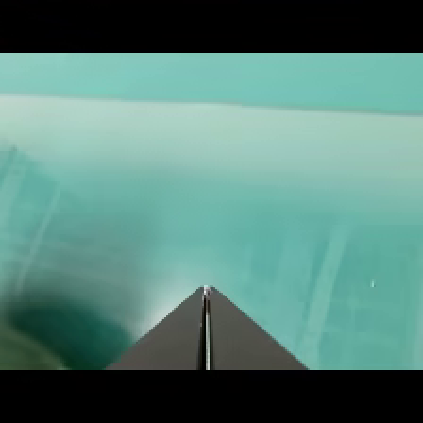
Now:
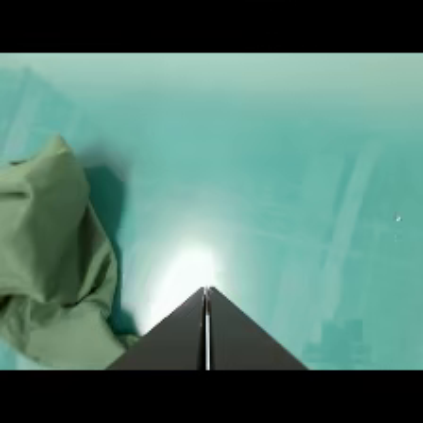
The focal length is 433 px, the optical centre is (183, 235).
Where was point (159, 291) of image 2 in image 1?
hidden
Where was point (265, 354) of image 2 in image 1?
on the gripper
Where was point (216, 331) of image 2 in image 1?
on the gripper
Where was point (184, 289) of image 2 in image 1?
hidden
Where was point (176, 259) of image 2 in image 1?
hidden
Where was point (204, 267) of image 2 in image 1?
hidden
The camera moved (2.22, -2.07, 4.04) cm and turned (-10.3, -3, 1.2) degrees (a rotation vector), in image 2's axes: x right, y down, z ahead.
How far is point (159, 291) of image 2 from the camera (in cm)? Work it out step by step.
Same point in image 1: hidden, so can't triangulate
Estimated depth ≈ 53.8 cm
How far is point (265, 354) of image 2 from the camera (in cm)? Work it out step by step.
Same point in image 1: it moves with the camera, so can't triangulate
Estimated depth ≈ 11.0 cm
